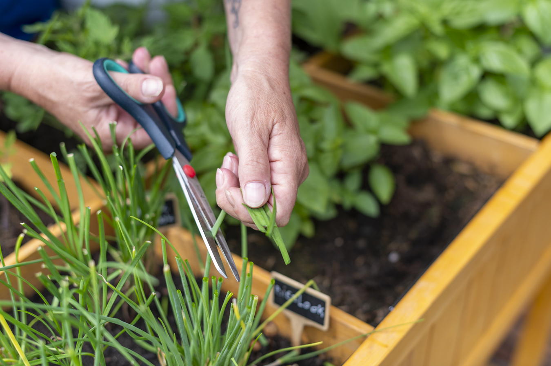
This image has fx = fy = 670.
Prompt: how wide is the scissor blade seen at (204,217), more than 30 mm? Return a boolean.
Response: false

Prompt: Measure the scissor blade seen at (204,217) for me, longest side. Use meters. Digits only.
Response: 0.107

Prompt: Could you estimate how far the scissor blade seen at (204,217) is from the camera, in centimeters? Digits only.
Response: 48.9

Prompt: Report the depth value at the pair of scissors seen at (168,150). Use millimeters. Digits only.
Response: 525

